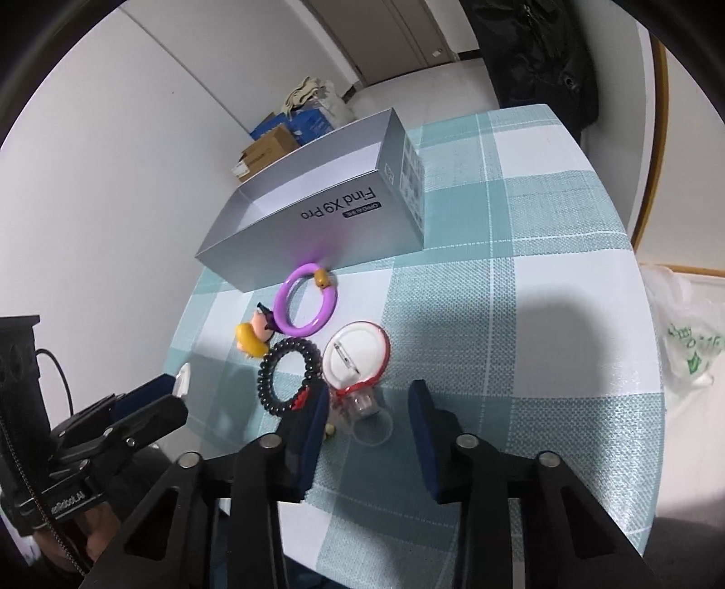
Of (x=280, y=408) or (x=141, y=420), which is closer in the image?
(x=141, y=420)

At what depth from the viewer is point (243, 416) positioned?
6.90 inches

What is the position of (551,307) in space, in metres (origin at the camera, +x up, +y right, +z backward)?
(0.003, 0.085, -0.112)

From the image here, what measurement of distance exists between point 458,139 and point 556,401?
0.749 feet

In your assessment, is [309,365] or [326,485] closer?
[326,485]

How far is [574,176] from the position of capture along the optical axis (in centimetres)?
13.3

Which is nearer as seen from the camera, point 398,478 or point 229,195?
point 398,478

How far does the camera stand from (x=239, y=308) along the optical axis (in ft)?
0.792

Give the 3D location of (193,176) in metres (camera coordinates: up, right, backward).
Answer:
(0.570, -0.726, -0.874)

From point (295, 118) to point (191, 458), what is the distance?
150.1 centimetres

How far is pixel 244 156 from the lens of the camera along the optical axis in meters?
1.022

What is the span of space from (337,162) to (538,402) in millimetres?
228

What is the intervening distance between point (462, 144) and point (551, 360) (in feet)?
0.651

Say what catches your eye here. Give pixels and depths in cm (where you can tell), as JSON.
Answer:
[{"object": "small pig charm", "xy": [252, 338], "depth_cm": 18.3}, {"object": "red-rimmed badge", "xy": [357, 354], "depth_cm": 15.1}, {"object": "black spiral hair tie", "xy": [263, 380]}, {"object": "plastic bag", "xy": [688, 349]}, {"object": "purple ring", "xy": [331, 298]}]

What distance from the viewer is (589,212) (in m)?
0.118

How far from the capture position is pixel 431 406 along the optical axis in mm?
95

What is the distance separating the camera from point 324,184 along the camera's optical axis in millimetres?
237

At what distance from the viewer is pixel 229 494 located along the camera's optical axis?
0.063 metres
